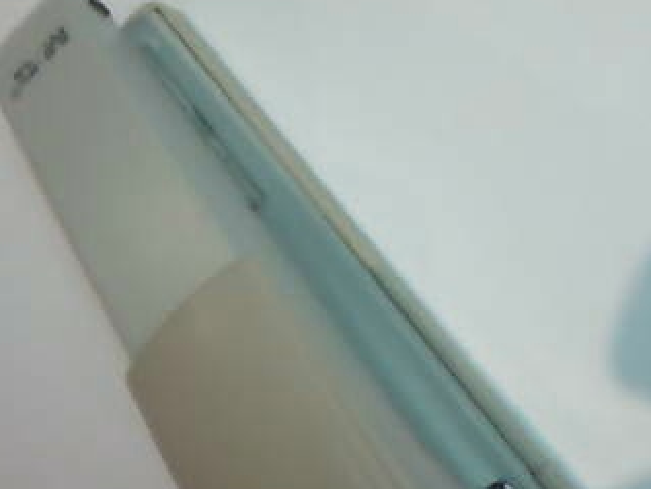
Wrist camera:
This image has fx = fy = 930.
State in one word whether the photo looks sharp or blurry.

Blurry

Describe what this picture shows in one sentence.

A blurry close-up shows a long pale blue-green object with a cream edge lying diagonally beside a translucent whitish and beige piece, against a plain pale background.

Estimate the distance between the camera and the point at [331, 418]. (Unit: mm)

112 mm.

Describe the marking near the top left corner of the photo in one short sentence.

There is small, dark, blurry lettering on the pale translucent piece.

